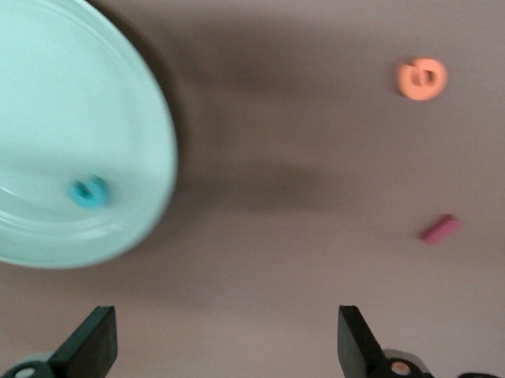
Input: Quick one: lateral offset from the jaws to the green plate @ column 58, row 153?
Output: 121 mm left, more or less.
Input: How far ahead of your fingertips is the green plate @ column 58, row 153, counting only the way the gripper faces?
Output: The green plate @ column 58, row 153 is 94 mm ahead.
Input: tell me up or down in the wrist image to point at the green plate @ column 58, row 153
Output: It's up.
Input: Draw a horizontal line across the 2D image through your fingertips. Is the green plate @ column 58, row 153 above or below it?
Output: In the 2D image, the green plate @ column 58, row 153 is above the fingertips.
